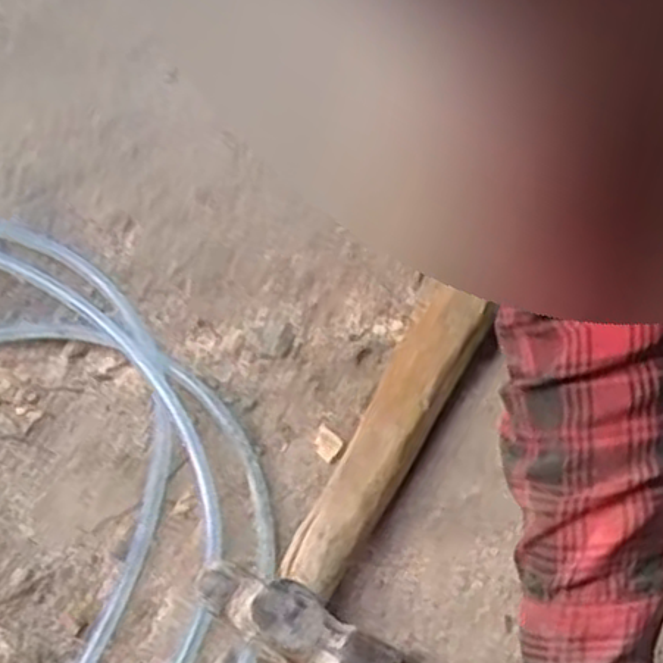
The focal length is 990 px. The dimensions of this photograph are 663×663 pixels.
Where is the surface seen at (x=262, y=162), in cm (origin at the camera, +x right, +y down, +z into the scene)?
(-4.6, -11.3, 68.1)

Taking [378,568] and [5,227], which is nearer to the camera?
[378,568]

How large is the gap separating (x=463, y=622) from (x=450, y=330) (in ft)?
0.57

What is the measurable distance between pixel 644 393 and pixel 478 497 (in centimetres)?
18.3

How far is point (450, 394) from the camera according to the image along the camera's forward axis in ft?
1.94

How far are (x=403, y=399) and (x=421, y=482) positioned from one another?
50mm

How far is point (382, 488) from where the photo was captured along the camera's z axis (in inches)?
21.22

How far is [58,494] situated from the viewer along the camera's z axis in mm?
585

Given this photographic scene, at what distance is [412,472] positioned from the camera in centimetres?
56.8

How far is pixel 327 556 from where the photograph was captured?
512 millimetres

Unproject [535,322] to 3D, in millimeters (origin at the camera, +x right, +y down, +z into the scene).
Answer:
(82, -4, 398)

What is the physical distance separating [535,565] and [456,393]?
19.7 centimetres

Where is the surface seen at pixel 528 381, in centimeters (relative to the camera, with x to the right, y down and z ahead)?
(8.2, 2.1, 41.0)

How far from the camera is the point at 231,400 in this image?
24.72 inches

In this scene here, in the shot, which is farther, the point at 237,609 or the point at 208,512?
the point at 208,512

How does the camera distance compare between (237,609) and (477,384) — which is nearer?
(237,609)

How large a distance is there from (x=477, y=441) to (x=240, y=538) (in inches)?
5.83

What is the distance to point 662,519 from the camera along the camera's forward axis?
15.67 inches

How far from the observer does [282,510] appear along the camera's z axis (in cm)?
55.8

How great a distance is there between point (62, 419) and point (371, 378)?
19.2 cm

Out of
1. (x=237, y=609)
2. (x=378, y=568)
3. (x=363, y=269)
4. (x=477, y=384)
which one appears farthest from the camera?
(x=363, y=269)

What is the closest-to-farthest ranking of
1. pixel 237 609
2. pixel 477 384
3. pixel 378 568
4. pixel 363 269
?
pixel 237 609 < pixel 378 568 < pixel 477 384 < pixel 363 269

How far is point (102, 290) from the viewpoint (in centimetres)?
66.0
